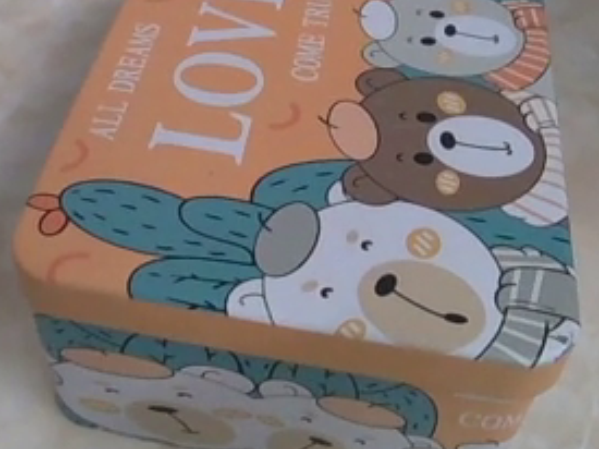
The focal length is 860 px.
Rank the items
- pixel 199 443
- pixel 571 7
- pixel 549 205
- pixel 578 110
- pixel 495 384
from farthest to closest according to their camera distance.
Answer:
pixel 571 7 → pixel 578 110 → pixel 199 443 → pixel 549 205 → pixel 495 384

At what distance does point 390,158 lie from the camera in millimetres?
222

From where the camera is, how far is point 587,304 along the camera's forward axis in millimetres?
289

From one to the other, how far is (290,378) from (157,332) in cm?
3.3

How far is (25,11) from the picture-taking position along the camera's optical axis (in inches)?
14.54

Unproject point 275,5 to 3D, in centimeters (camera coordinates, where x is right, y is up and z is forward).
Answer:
(-0.7, 6.8, 26.1)

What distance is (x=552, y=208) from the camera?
21.4cm

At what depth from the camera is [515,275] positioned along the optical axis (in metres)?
0.200

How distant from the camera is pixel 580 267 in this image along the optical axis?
298 millimetres

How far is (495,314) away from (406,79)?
0.257 feet

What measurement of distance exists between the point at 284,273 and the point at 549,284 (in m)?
0.058

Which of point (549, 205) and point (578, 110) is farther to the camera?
point (578, 110)

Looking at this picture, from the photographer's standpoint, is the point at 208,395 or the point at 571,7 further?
the point at 571,7

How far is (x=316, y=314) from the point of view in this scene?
0.619 feet

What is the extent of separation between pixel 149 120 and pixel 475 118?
0.284ft

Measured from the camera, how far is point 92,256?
0.637 ft

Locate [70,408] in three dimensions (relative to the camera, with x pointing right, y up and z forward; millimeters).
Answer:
(-64, -51, 238)

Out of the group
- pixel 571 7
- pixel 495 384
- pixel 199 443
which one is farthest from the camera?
pixel 571 7

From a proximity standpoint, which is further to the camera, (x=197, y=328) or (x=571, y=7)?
(x=571, y=7)

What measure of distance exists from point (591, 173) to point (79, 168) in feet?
0.652

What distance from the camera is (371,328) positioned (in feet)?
0.616

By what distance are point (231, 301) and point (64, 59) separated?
20.0 centimetres

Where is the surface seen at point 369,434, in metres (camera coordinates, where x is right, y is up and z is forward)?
(0.016, -0.051, 0.220)
